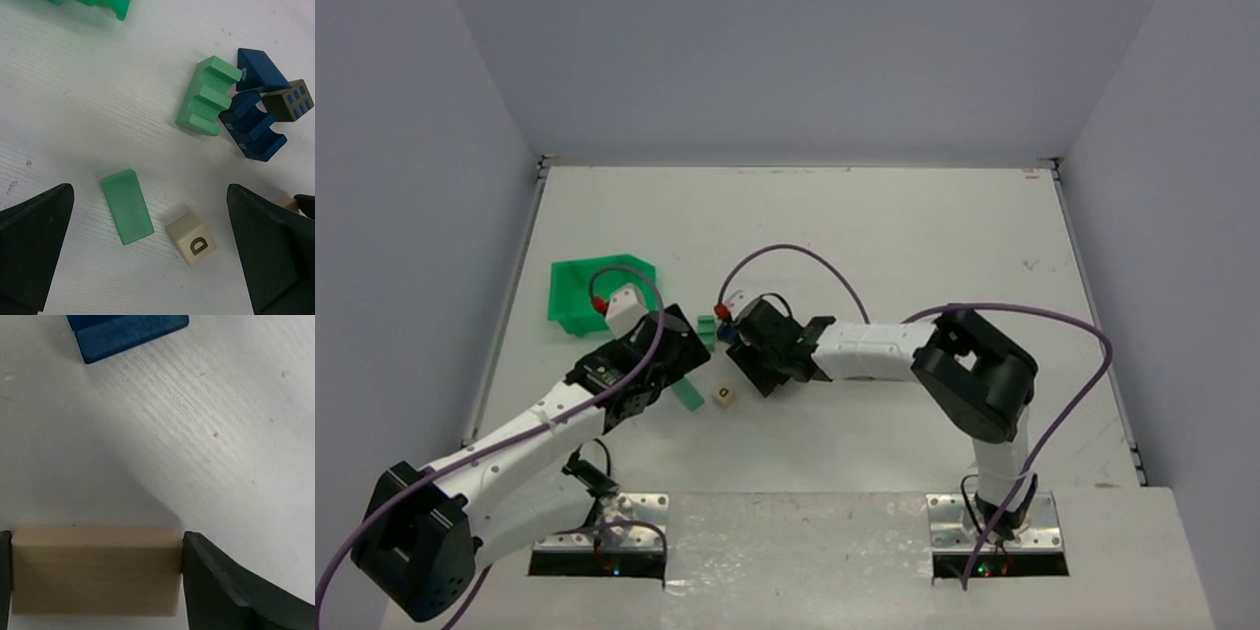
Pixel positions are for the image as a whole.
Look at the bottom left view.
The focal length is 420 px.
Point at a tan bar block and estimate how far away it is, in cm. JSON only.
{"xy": [95, 577], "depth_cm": 14.1}
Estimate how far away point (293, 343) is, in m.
0.138
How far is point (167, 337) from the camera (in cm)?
13.4
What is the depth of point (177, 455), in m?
0.146
